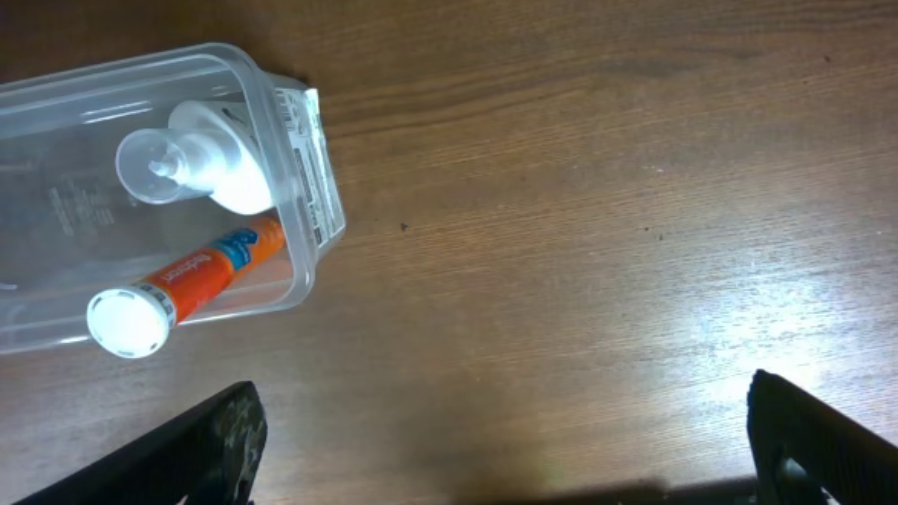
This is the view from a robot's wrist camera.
Which one's closer to my fingers, the tube at (x=191, y=279) or the container at (x=92, y=215)?
The tube.
Question for the scene: gripper goes 200 millimetres ahead in its facing direction — is the bottle at (x=207, y=170) still beyond it? True or false?
False.
Do you need to move left to be aligned with the bottle at (x=207, y=170)? True or false?
True.
Relative to the claw's center line in the wrist camera, how far up or down is the bottle at (x=207, y=170)?
Up by 3 millimetres.
